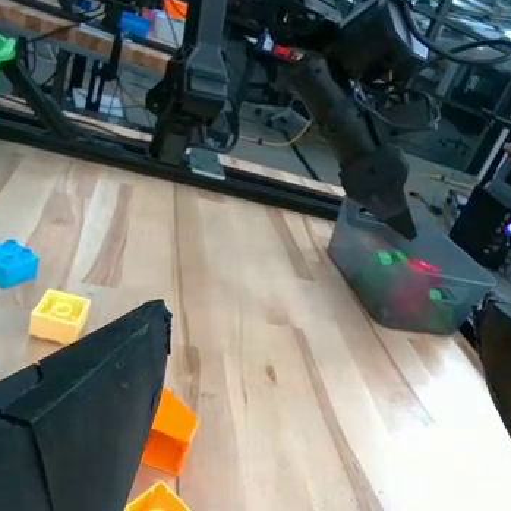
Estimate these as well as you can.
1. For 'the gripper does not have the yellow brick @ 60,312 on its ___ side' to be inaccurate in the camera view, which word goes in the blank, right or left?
left
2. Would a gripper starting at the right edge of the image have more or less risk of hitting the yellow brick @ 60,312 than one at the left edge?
less
